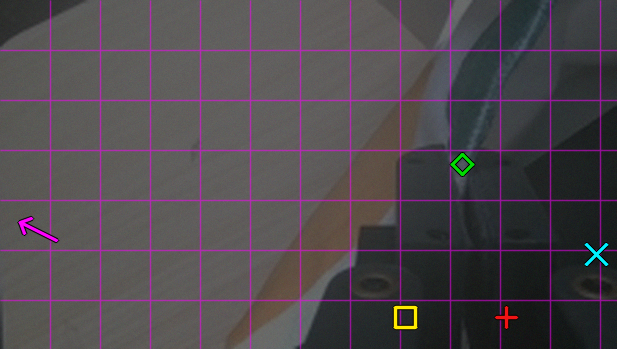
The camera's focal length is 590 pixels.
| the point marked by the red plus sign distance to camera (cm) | 8 |
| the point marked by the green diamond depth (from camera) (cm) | 11 |
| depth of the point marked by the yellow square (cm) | 7 |
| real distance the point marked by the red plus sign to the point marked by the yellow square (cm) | 2 |
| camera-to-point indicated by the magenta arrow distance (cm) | 34 |
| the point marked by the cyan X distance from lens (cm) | 15 |
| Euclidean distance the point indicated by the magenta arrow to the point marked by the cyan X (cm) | 30 |
